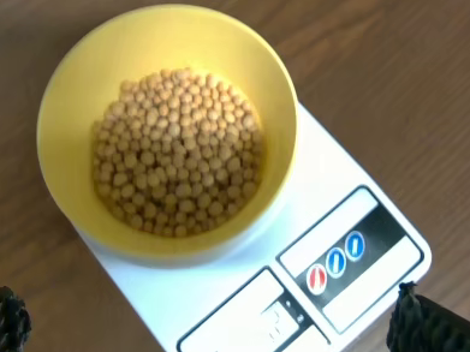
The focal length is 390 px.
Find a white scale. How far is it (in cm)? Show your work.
Position in the image: (253, 315)
Edge pixels: (155, 337), (371, 179)
Span in pixels = sqrt((371 - 155)^2 + (337 - 179)^2) = 268 px
True span ≈ 15.3 cm
Distance = focal length * true span / span in pixels = 390 * 15.3 / 268 = 22.3 cm
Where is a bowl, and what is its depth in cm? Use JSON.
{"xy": [159, 37], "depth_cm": 20.3}
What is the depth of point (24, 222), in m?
0.257
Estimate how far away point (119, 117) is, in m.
0.218
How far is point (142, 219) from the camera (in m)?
0.202
